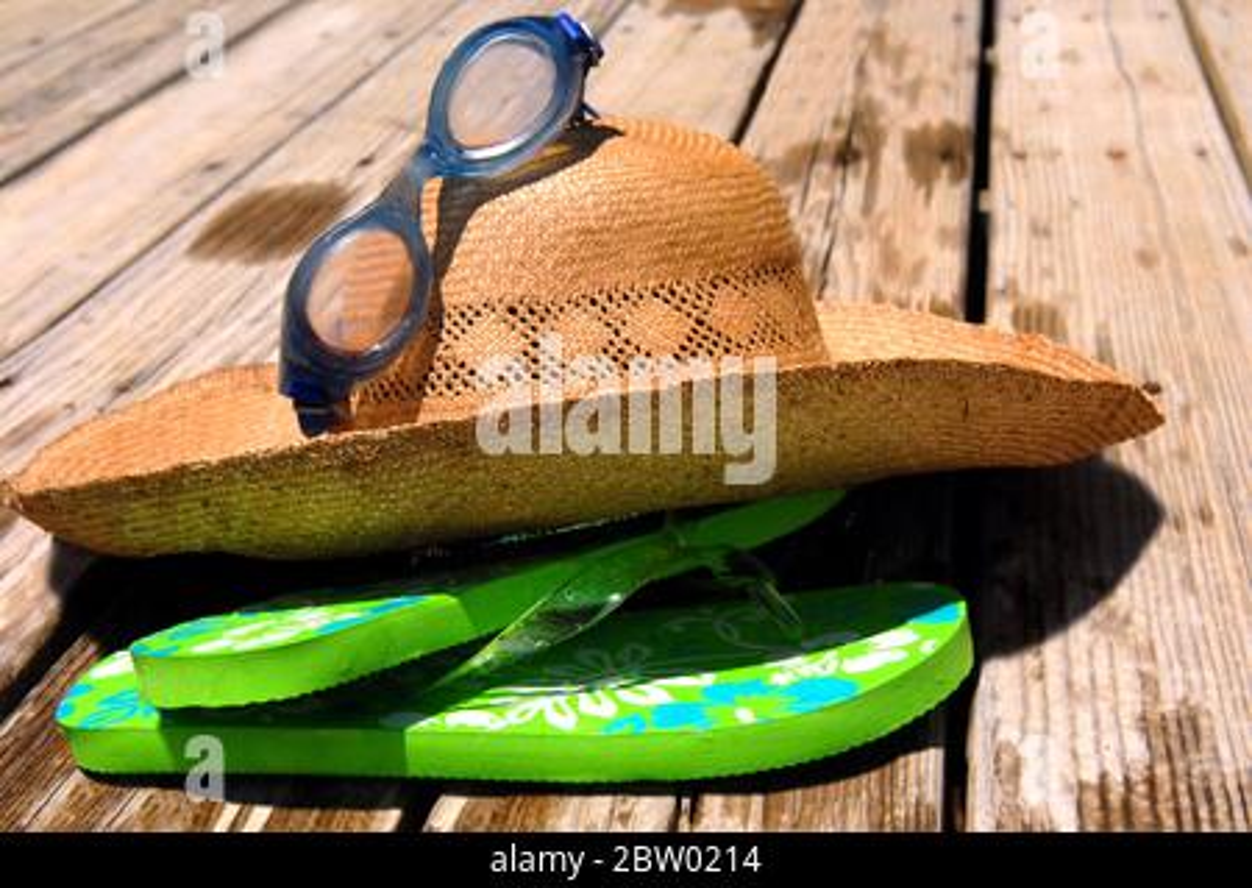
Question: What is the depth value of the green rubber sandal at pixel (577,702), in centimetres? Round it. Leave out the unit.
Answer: 77

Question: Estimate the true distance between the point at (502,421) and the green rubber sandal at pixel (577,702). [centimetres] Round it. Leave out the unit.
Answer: 9

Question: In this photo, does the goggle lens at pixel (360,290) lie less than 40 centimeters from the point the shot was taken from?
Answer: No.

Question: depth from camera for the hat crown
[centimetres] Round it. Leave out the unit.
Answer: 79

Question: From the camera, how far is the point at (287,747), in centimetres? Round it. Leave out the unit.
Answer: 76

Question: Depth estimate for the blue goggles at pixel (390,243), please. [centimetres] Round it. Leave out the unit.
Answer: 80

